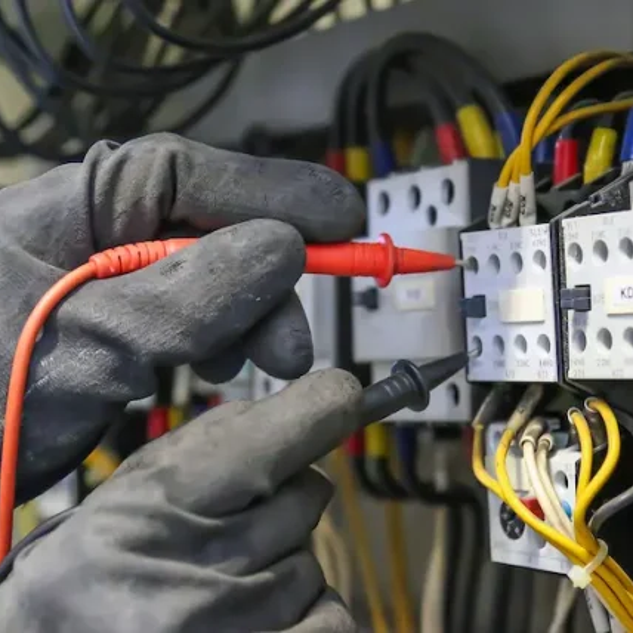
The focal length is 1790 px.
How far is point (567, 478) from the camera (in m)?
0.511
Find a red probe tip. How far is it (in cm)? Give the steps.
Location: (374, 261)
Endpoints: (308, 259), (459, 262)
Span in the image = √((459 − 308)² + (262 − 259)²) = 151 px
Real span ≈ 4.2 cm
Depth = focal length × real span / span in the image = 1790 × 4.2 / 151 = 49.8 cm
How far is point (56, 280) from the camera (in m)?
0.481
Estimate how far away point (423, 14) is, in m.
0.625
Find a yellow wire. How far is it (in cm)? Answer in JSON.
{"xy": [568, 93], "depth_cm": 54.0}
